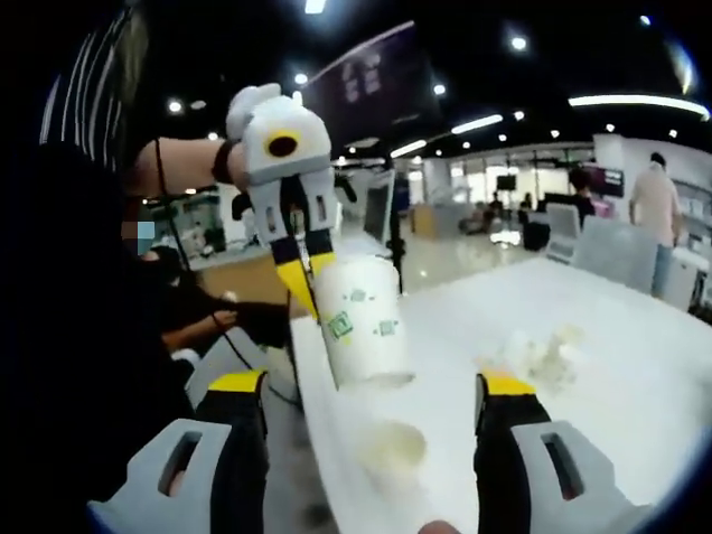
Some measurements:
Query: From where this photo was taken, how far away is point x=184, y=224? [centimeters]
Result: Roughly 446.6 cm.
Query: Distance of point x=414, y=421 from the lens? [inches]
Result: Roughly 11.8 in.
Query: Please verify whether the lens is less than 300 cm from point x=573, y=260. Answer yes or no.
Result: Yes.
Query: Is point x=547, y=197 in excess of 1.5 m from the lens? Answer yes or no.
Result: Yes.
